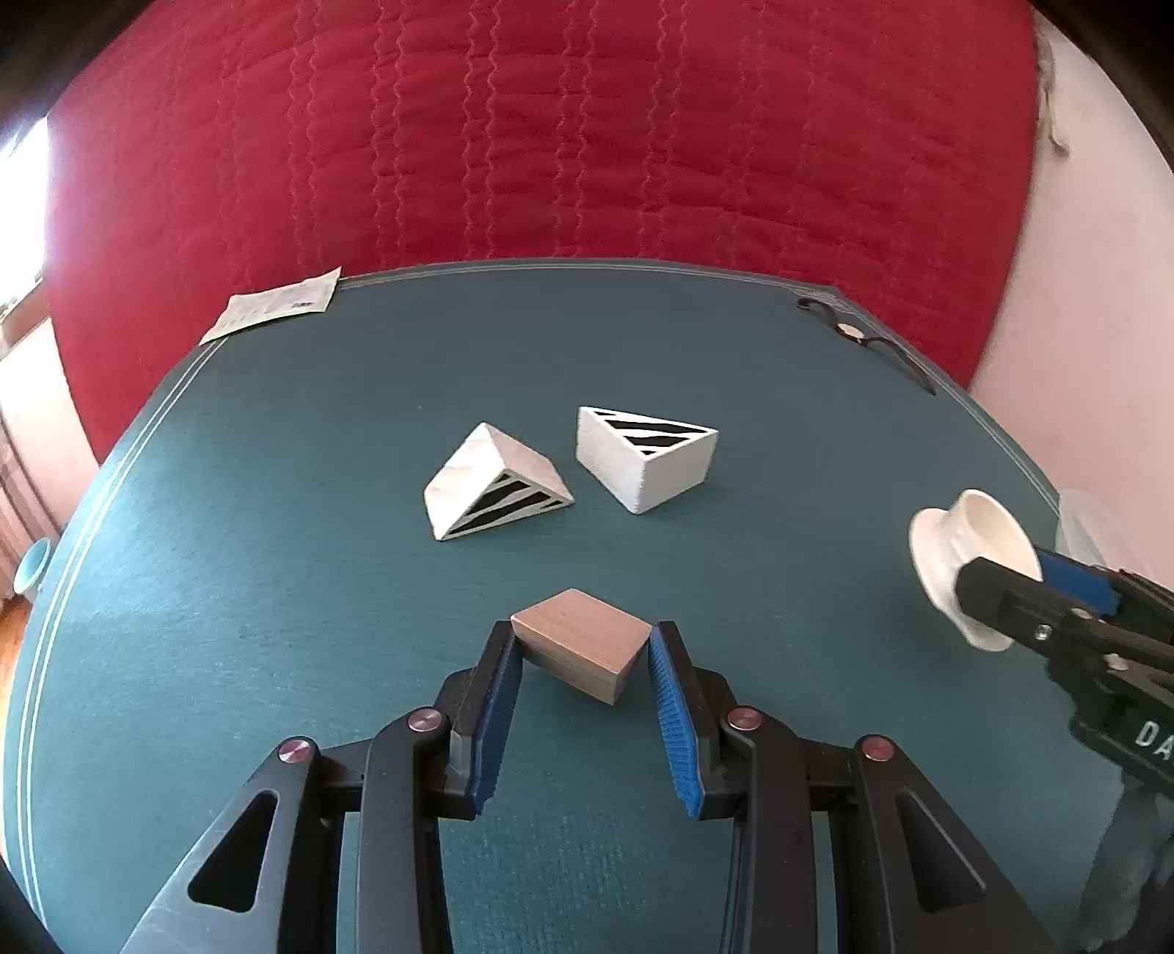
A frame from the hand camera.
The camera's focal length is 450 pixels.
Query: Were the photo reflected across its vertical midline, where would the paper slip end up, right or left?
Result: Right
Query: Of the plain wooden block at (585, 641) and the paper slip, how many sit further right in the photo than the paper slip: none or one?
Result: One
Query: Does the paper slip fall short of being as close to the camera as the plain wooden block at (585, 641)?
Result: Yes
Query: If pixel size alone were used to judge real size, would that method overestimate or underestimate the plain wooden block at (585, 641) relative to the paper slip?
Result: Overestimate
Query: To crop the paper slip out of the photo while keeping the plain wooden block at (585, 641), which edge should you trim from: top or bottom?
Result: Top
